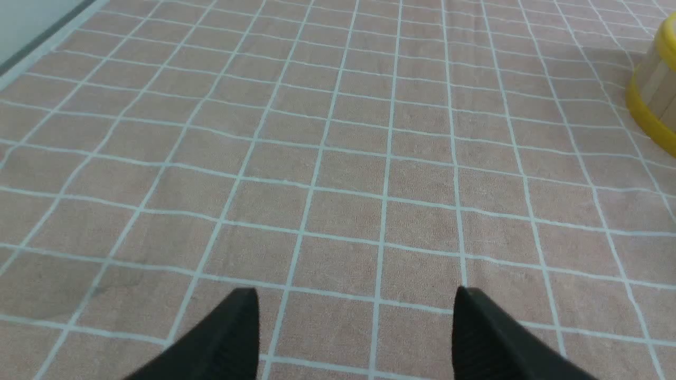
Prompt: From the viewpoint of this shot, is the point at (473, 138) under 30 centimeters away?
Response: no

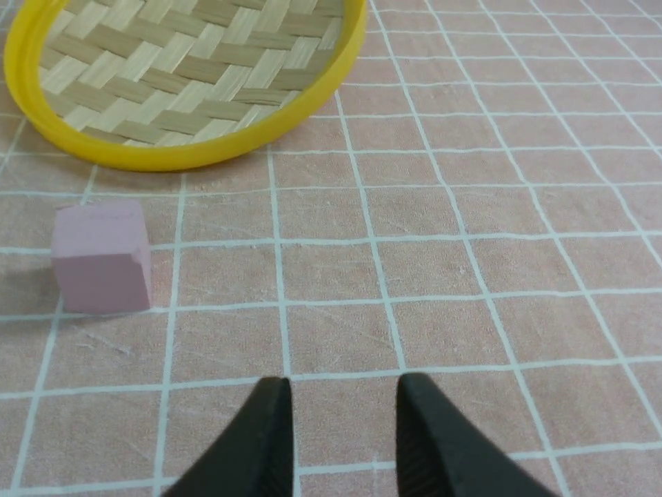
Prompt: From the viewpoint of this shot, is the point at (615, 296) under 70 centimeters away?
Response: yes

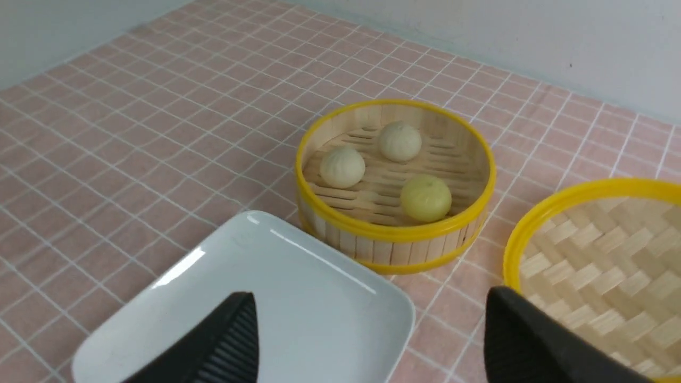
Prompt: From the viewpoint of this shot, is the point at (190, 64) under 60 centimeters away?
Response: no

